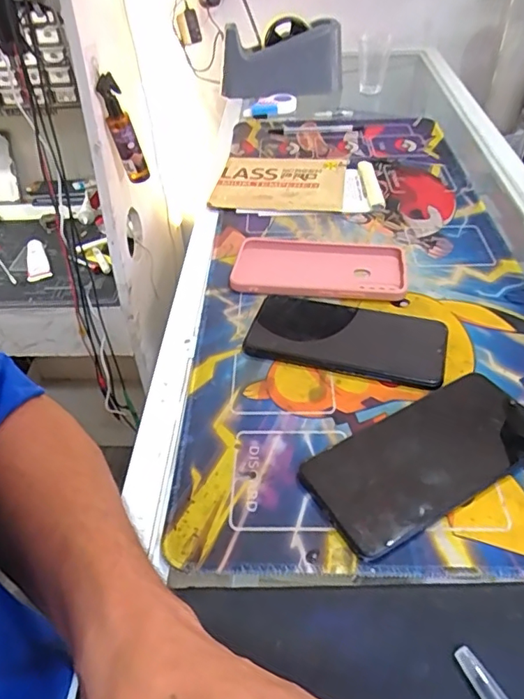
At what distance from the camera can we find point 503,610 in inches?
11.08

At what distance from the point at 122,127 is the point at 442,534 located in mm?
717

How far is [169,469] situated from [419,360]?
203 mm

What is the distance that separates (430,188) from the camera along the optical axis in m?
0.60

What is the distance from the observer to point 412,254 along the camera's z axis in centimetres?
51.9

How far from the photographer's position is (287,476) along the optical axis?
0.34 metres

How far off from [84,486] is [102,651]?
0.11 m

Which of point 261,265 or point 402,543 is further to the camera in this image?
point 261,265

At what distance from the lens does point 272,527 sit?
31.7 centimetres

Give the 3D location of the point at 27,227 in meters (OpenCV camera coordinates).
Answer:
(-0.489, -0.255, 1.090)

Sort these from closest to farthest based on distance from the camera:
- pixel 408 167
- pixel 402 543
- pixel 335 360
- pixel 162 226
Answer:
pixel 402 543, pixel 335 360, pixel 408 167, pixel 162 226

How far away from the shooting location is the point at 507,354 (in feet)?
1.37

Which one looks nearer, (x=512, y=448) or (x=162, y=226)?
(x=512, y=448)

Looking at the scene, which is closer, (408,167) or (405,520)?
(405,520)

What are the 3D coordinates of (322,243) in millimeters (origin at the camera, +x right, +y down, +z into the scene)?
(61, -107, 524)

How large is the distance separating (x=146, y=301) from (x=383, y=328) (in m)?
0.70

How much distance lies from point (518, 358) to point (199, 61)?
834mm

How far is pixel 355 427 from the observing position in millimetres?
369

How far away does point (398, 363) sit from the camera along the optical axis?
15.82 inches

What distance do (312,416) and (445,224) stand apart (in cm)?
29.2

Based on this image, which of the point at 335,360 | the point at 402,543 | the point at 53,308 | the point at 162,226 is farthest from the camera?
the point at 162,226

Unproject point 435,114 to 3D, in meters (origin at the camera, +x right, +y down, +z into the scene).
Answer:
(0.284, -0.387, 0.856)

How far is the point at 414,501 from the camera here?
1.050 feet
